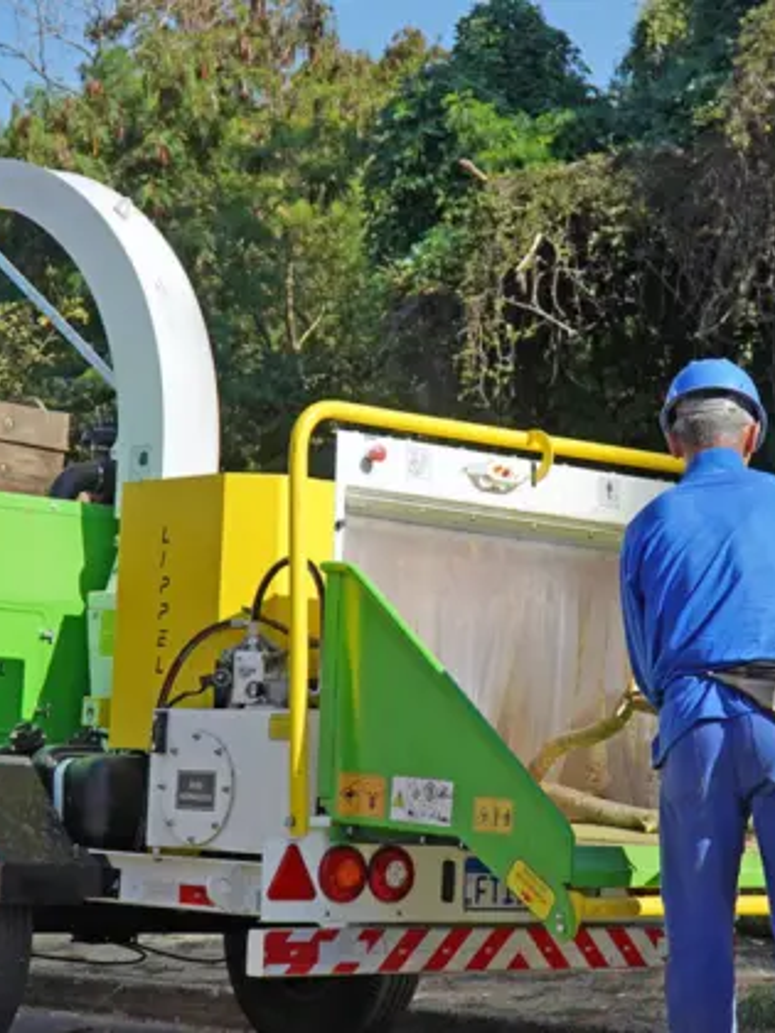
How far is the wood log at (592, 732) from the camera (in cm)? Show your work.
Endpoints: (527, 769), (645, 698)
Physical size: about 40.8 cm
Size in the image = sqrt((645 - 527)^2 + (769 - 698)^2) = 138 px
Focal length: about 2170 px
Distance from the camera = focal length * physical size / size in the image = 2170 * 40.8 / 138 = 641.6 cm
